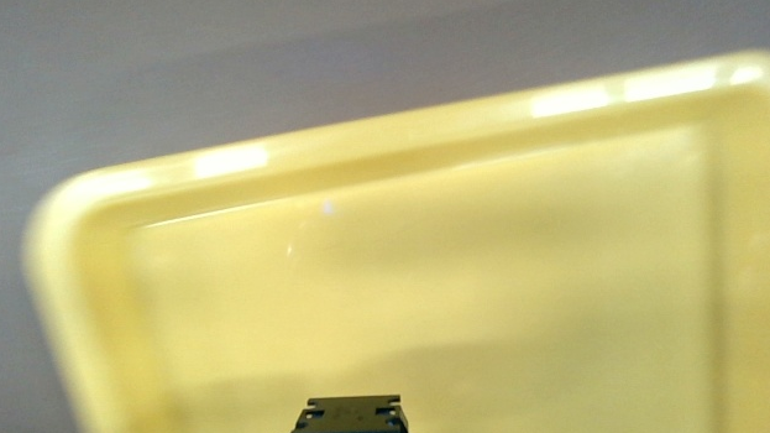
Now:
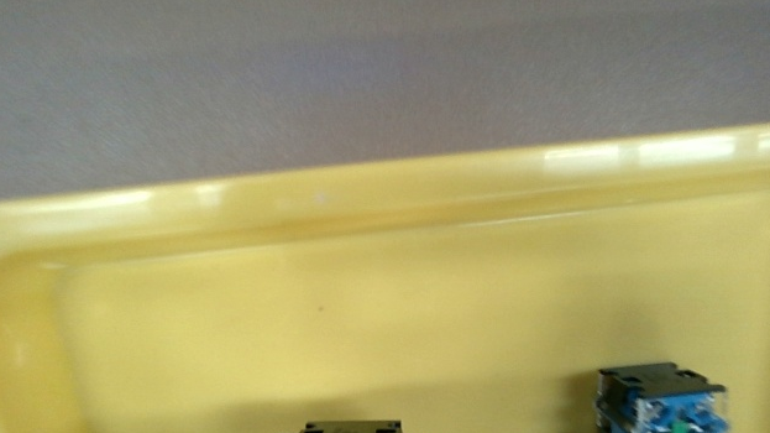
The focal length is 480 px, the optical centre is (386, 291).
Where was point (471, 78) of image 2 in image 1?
[441, 57]
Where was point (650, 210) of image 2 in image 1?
[596, 154]
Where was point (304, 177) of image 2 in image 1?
[315, 138]
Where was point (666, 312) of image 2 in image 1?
[619, 238]
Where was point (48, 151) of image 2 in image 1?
[118, 136]
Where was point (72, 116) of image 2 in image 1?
[135, 108]
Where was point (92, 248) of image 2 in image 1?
[155, 205]
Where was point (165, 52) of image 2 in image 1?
[203, 54]
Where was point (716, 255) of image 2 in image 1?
[656, 188]
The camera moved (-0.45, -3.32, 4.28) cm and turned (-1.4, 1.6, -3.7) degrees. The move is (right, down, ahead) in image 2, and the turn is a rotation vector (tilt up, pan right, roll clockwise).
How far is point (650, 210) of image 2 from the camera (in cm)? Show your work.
Match in image 1: (596, 154)
Lens distortion: small
With the camera's turn undone = (596, 154) rotated by (1.4, -1.6, 3.7) degrees = (590, 156)
Parallax in x = 590 - 650 = -60 px
Pixels from centre = 590 - 386 = 204 px
Depth = (focal length * move right - pixels from centre * move ahead) / parallax = (480 * (-0.45) - 204 * 4.28) / (-60) = (-216 - 873.12) / (-60) = -1089.12 / (-60) = 18.2 cm
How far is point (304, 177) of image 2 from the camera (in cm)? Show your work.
Match in image 1: (315, 138)
Lens distortion: small
With the camera's turn undone = (315, 138) rotated by (1.4, -1.6, 3.7) degrees = (311, 120)
Parallax in y = 120 - 177 = -57 px
Pixels from centre = 120 - 291 = -171 px
Depth = (focal length * move down - pixels from centre * move ahead) / parallax = (480 * (-3.32) - (-171) * 4.28) / (-57) = (-1593.6 - (-731.88)) / (-57) = -861.72 / (-57) = 15.1 cm
